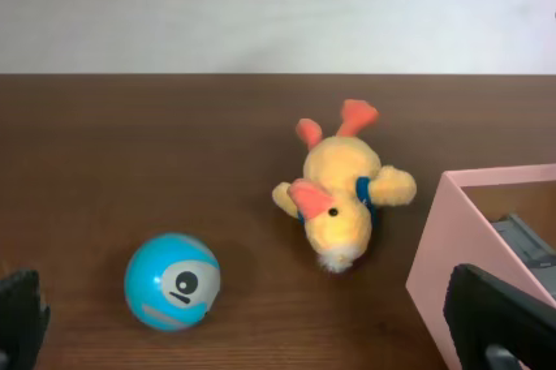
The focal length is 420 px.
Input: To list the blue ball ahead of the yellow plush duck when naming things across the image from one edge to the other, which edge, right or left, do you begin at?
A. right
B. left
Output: B
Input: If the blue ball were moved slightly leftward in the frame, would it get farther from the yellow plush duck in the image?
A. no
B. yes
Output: B
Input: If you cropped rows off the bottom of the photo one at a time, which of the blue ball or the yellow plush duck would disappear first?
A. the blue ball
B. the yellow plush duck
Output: A
